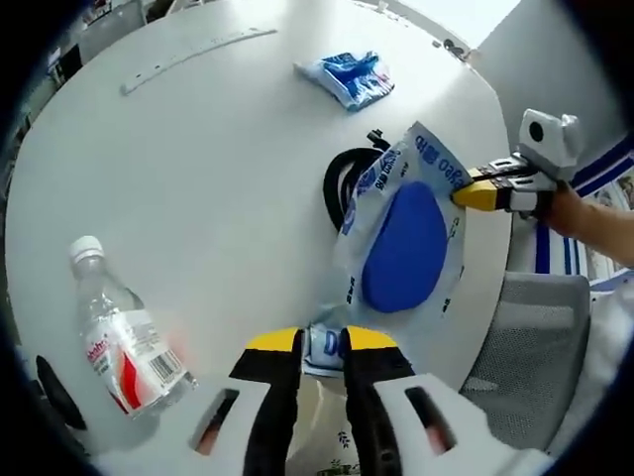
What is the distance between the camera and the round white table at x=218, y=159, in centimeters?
14.9
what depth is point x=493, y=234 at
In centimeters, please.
23.2
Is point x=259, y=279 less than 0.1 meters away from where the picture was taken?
no
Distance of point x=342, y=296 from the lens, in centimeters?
11.8
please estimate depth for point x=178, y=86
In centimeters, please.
15.7
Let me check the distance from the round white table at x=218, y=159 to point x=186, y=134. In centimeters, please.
5.0
